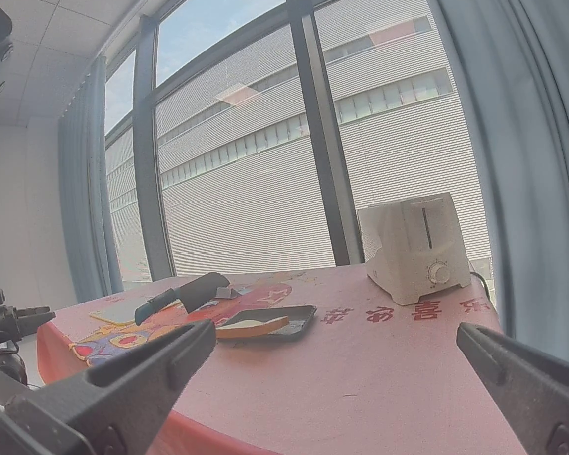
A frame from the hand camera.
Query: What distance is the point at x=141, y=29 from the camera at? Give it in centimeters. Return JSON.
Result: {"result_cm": 172.6}
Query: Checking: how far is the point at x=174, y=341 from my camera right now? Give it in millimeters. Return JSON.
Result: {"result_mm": 85}
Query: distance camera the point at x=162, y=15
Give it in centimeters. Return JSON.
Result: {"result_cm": 171.9}
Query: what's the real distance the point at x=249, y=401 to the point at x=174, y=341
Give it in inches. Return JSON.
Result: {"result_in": 7.9}
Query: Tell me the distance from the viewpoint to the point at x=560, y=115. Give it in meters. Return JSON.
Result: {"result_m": 0.428}
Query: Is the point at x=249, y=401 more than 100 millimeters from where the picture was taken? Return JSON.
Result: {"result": true}
